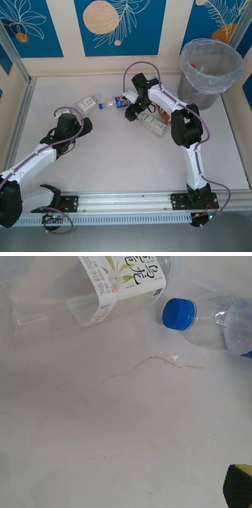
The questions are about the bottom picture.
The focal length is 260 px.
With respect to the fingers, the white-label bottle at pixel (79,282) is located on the left.
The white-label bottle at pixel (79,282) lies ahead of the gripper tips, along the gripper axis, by 0.141 m.
